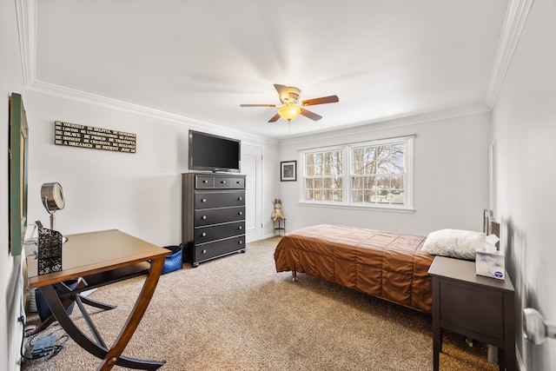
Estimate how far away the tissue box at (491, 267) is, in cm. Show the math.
Endpoints: (475, 265), (505, 265)
Actual size ≈ 19.3 cm
Size in pixels = 505 − 475 = 30 px
Focal length ≈ 230 px
Depth = focal length × actual size / size in pixels = 230 × 19.3 / 30 = 148.0 cm
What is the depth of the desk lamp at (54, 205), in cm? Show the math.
Endpoints: (43, 183), (54, 229)
Actual size ≈ 31.2 cm
Size in pixels = √((54 − 43)² + (229 − 183)²) = 47 px
Depth = focal length × actual size / size in pixels = 230 × 31.2 / 47 = 152.7 cm
